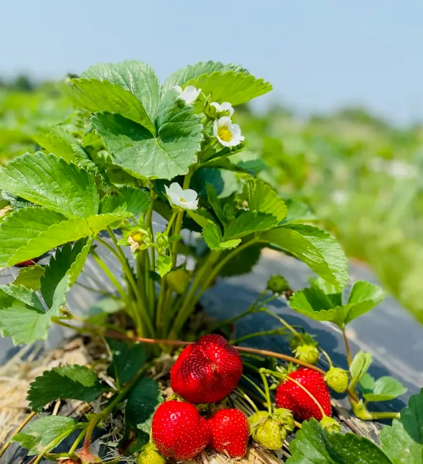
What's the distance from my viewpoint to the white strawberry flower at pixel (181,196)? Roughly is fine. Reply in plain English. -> 372 millimeters, roughly.
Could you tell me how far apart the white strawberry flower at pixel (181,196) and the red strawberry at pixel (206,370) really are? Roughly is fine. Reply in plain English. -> It comes to 104 millimeters.
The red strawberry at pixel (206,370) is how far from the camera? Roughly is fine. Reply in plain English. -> Depth: 397 millimeters.
